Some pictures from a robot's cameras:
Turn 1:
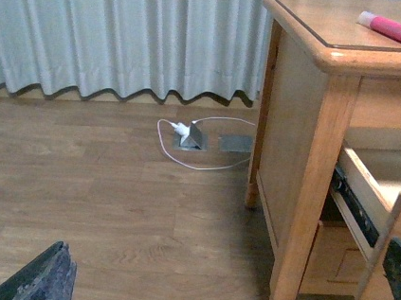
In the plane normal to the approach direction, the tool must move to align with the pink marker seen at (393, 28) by 22 centimetres to the right and 1 centimetre up.
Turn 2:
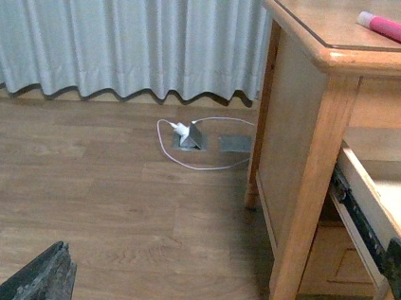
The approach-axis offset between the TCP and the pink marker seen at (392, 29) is 37 centimetres.
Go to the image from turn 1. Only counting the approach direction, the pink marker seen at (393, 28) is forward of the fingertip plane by 37 centimetres.
